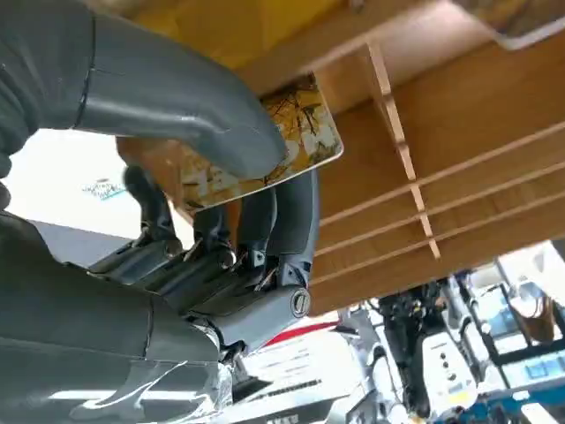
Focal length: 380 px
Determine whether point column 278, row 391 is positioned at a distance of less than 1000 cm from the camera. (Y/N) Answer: Y
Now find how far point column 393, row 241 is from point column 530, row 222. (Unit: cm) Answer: Approx. 7.5 cm
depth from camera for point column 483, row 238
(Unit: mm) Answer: Approx. 225 mm
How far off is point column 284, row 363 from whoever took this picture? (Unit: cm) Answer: Approx. 770.7 cm
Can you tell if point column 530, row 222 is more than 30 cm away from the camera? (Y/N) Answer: N
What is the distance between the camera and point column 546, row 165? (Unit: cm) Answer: Approx. 17.9 cm
